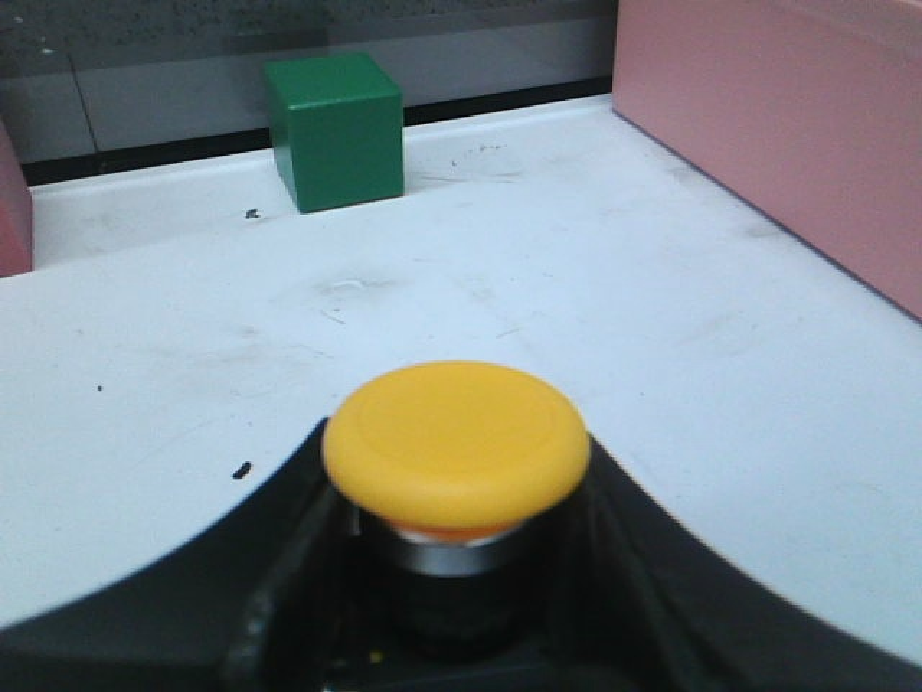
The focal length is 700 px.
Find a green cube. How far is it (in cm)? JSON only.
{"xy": [334, 107], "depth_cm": 28.4}
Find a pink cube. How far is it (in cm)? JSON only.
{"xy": [785, 97], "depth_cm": 27.9}
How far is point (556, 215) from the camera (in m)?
0.317
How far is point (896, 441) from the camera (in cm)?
22.0
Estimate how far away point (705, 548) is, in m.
0.084
